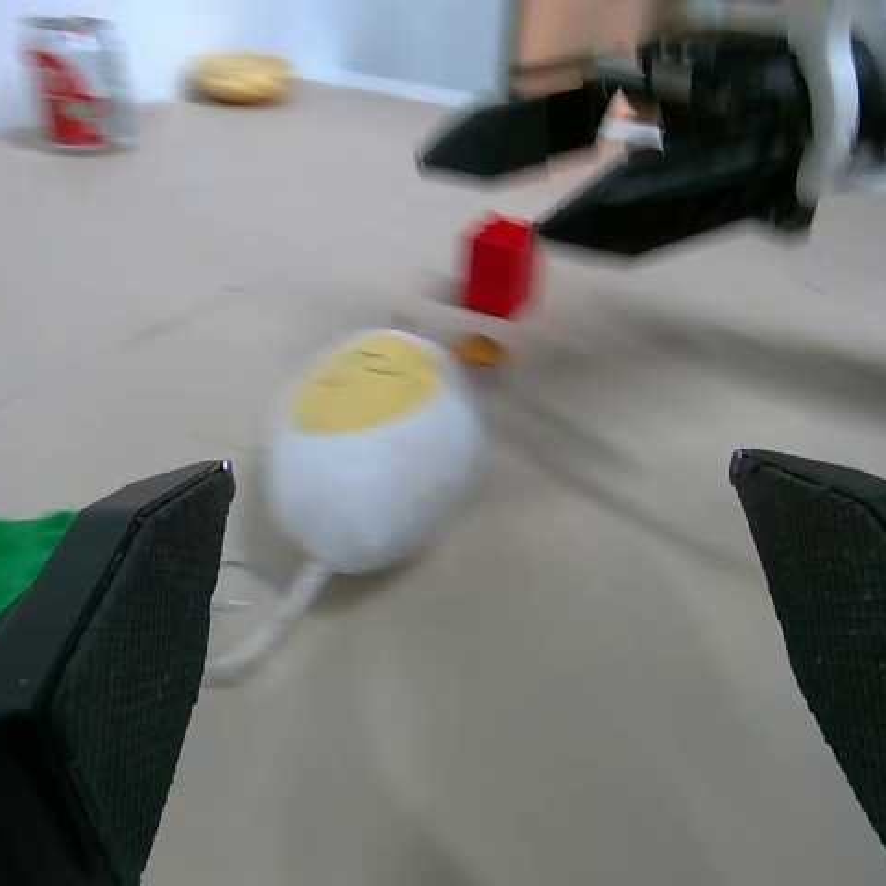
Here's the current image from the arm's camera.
The red cube — how wide is it in reality?
=> 0.030 m.
What's the overall length of the red cube?
=> 0.046 m.
Camera-to-red cube range?
=> 0.342 m.
